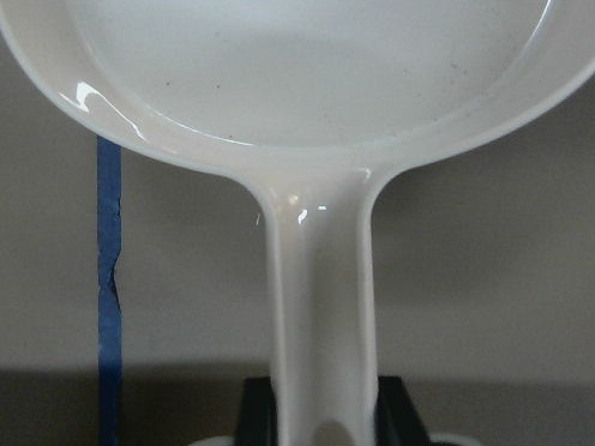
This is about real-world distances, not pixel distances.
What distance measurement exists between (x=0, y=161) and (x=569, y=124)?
23.4 centimetres

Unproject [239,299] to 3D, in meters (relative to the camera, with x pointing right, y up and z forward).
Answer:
(-0.024, -0.032, 0.232)

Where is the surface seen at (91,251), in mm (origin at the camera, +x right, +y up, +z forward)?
(-87, -12, 234)

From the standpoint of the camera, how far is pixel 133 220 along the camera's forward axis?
23.2 centimetres

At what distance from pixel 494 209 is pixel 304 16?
108 millimetres

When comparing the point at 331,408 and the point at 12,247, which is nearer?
the point at 331,408

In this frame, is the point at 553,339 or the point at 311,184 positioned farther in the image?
the point at 553,339

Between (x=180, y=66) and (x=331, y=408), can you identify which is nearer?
(x=331, y=408)

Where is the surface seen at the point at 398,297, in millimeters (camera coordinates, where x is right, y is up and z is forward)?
(41, -31, 230)

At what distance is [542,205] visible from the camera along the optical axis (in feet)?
0.74

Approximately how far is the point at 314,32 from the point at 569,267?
0.14 metres

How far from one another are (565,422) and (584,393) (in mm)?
14

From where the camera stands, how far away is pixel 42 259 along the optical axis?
23.5cm

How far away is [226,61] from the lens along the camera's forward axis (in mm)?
223

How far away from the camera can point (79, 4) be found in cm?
21.8

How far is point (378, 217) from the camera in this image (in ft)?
0.75

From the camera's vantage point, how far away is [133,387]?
236mm

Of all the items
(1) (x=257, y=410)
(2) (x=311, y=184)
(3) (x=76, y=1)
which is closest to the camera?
(1) (x=257, y=410)

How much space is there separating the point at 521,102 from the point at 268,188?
0.326 ft

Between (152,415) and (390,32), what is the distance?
0.19m

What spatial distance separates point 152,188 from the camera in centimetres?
23.1

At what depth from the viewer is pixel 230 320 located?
23.3cm

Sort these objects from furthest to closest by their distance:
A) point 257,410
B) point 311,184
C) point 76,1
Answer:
point 76,1, point 311,184, point 257,410
